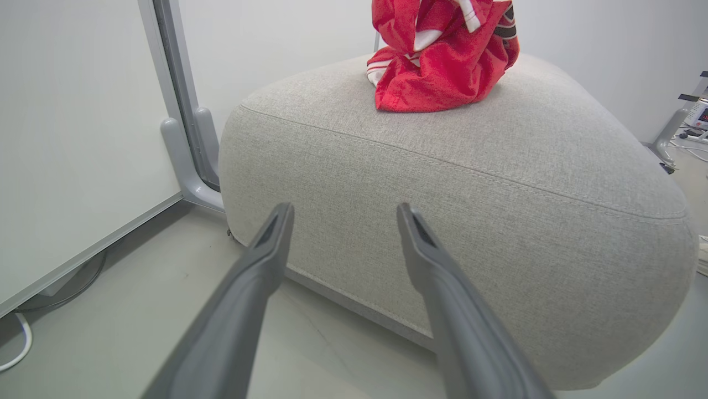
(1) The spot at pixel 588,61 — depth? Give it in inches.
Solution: In camera coordinates, the spot at pixel 588,61 has a depth of 36.3in.
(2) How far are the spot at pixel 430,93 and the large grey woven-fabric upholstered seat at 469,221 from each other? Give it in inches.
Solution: The direct distance between the spot at pixel 430,93 and the large grey woven-fabric upholstered seat at 469,221 works out to 5.6in.
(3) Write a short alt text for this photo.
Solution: A crumpled red and white cloth sits on a large light grey upholstered seat, seen from between two gripper fingers.
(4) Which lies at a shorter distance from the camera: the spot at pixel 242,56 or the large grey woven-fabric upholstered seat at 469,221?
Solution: From the camera's viewpoint, the closer of the spot at pixel 242,56 and the large grey woven-fabric upholstered seat at 469,221 is the large grey woven-fabric upholstered seat at 469,221.
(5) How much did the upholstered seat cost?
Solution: Can't tell from the photo.
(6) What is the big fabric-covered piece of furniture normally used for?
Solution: It is normally used for sitting on.
